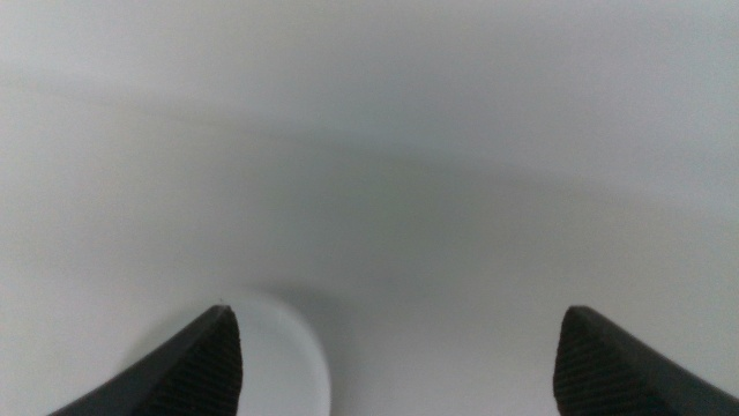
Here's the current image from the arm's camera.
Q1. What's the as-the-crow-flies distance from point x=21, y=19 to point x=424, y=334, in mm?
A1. About 514 mm apart.

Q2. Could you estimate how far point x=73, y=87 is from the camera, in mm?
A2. Its depth is about 611 mm.

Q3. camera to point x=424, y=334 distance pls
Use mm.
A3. The camera is 452 mm from point x=424, y=334.

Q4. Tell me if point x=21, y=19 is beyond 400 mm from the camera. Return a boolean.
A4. true

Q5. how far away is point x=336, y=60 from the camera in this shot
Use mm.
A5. Estimated at 480 mm.

